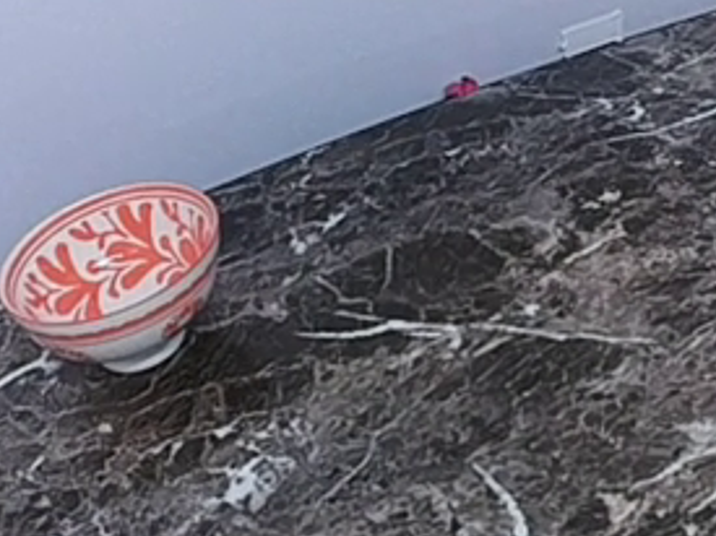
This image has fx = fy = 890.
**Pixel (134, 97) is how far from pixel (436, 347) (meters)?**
around 0.270 meters

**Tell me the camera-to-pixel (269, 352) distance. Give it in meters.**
around 0.432 meters

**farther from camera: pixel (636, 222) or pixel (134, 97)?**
pixel (134, 97)

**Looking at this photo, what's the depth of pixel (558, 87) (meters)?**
around 0.616 meters

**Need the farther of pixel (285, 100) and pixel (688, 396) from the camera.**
pixel (285, 100)

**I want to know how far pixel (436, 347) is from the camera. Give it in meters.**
around 0.414 meters

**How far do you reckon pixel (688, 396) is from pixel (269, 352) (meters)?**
around 0.198 meters

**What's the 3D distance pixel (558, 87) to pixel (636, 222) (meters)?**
around 0.182 meters

